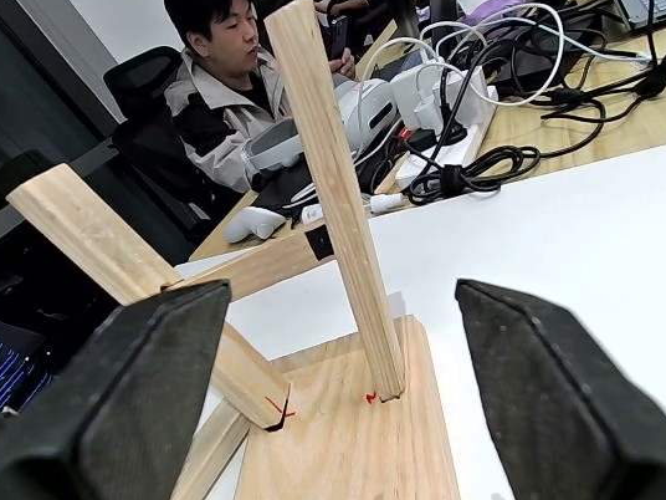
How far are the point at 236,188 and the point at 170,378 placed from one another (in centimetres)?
93.9

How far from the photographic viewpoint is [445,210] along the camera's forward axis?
40.9cm

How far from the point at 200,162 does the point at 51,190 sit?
790 mm

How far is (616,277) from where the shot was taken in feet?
0.829

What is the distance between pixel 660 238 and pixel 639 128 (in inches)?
6.79

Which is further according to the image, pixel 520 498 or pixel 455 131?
pixel 455 131

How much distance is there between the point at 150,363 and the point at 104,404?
10mm

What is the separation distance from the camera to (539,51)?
533 millimetres

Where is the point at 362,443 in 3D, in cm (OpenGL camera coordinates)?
(1.8, -11.7, -22.2)

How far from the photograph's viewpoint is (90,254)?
8.81 inches

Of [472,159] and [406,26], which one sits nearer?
[472,159]

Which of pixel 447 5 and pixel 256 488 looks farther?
pixel 447 5

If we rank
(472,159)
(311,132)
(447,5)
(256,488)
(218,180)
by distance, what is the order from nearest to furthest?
(311,132)
(256,488)
(472,159)
(447,5)
(218,180)

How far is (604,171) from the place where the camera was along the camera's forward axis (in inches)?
13.25

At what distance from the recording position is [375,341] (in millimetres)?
223

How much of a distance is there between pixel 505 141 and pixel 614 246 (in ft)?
0.805

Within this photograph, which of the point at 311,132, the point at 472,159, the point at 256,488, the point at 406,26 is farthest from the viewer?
the point at 406,26

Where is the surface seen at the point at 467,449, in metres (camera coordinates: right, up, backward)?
(0.079, -0.116, -0.214)

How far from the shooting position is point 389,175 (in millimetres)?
546

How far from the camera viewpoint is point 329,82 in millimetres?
170

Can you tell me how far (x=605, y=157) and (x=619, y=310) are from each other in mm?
198

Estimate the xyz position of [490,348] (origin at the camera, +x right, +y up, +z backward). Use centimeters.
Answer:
(3.4, -2.2, -8.1)

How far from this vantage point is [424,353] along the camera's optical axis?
25.2cm
